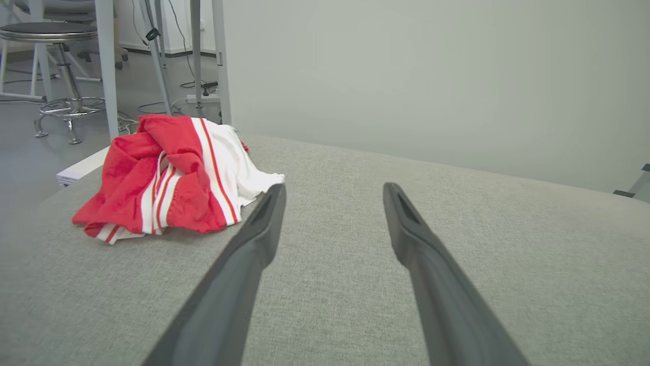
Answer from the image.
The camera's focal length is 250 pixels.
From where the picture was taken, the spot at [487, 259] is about 26 cm away.
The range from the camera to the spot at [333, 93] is 65 cm.
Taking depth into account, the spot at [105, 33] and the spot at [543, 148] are 138 cm apart.
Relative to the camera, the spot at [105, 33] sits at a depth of 80 cm.
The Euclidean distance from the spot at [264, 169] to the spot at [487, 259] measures 30 cm.
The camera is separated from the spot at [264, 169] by 37 cm.
